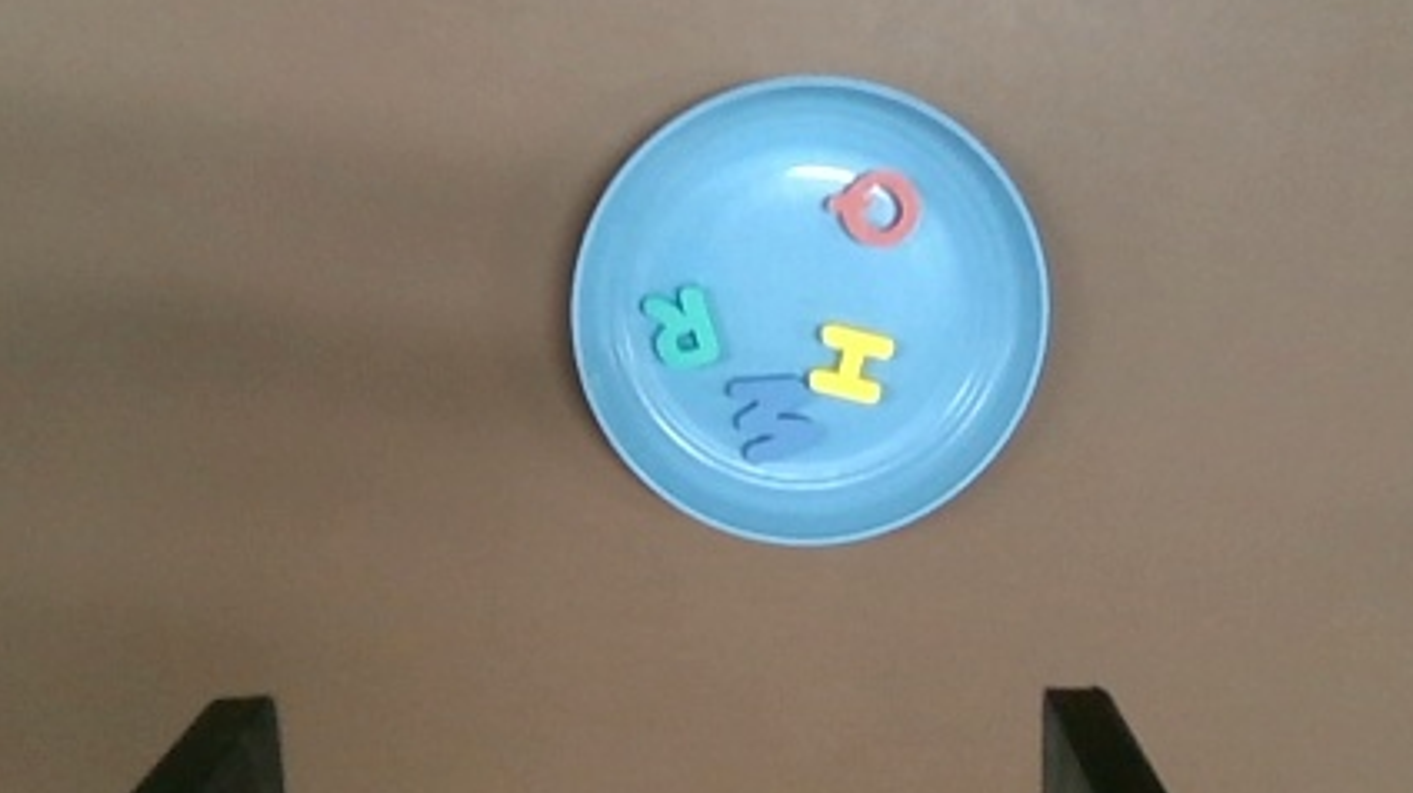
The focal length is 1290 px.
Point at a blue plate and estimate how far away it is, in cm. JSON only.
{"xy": [814, 268], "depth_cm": 55.1}
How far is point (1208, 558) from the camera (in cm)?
57.9
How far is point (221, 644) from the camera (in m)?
0.571
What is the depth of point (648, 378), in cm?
55.3
